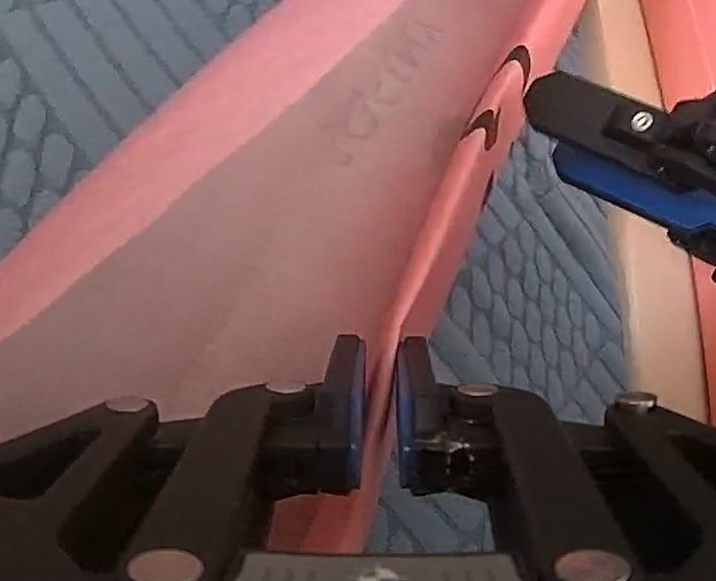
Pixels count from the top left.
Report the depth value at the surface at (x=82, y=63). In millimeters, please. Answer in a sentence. Looking through the camera, the surface at (x=82, y=63) is about 193 millimeters away.
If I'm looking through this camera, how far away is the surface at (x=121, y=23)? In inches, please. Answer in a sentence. From the lens, the surface at (x=121, y=23) is about 8.0 inches away.
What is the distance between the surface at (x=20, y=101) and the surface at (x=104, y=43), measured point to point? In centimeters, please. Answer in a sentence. The distance separating the surface at (x=20, y=101) and the surface at (x=104, y=43) is roughly 3.2 centimeters.
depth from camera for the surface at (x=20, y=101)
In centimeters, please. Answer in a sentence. The estimated depth of the surface at (x=20, y=101) from the camera is 18.0 centimeters.
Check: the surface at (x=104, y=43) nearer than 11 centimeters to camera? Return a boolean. False
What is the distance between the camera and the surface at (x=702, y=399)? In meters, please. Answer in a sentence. Measured from the camera, the surface at (x=702, y=399) is 0.331 meters away.
